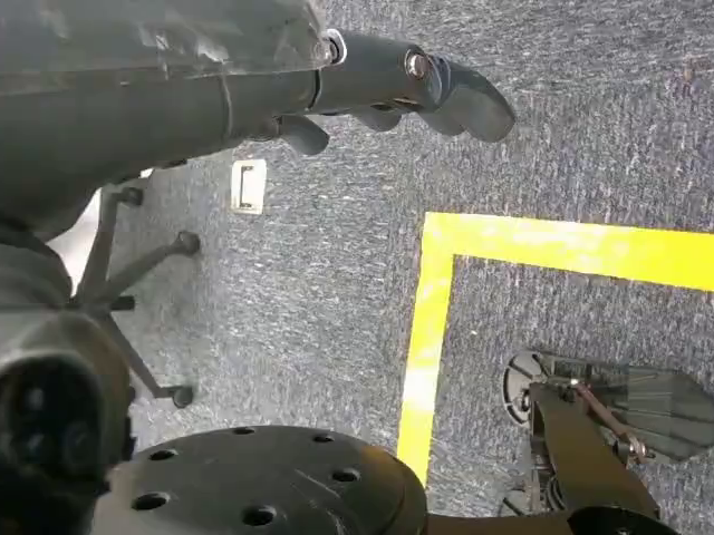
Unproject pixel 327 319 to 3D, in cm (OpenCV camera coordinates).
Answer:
(-4.4, 8.0, 74.8)

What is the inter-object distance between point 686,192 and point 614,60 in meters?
0.162

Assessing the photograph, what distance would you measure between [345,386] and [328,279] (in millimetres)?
164

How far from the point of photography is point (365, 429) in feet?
2.276

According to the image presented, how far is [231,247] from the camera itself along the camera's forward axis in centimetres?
90.7

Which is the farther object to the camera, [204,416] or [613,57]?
[204,416]

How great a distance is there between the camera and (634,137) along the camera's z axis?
47.7 centimetres

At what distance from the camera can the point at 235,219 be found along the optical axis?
898mm

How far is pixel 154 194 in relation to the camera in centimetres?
108.3

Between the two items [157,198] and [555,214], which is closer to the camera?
[555,214]

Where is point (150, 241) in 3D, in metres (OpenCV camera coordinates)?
(-0.447, -0.056, 1.087)

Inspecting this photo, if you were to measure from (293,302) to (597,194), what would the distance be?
1.599ft

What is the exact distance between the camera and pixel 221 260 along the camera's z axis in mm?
926

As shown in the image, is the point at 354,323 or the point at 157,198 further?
the point at 157,198

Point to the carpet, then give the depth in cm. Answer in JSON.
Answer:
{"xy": [640, 133], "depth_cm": 47.3}

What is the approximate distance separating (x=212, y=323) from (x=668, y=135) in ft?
2.614

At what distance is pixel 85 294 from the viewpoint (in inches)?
43.07

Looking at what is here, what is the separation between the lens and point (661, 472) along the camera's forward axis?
0.450 metres
